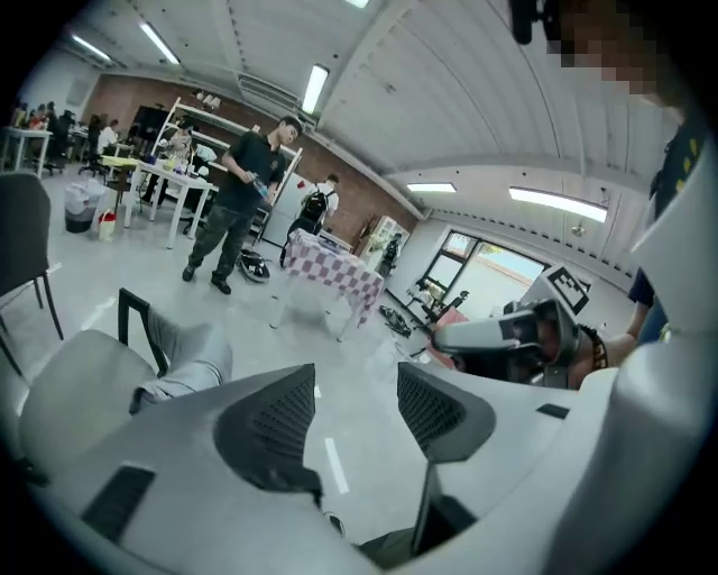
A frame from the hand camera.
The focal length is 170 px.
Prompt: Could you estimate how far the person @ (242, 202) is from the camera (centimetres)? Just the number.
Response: 108.6

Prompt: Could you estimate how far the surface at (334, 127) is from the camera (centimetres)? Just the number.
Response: 288.0

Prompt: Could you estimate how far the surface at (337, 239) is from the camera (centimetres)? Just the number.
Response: 436.7

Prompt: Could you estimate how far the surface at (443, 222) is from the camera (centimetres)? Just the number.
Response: 449.2

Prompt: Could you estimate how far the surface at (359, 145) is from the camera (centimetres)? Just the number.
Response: 327.4

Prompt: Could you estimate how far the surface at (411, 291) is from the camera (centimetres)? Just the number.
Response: 482.4

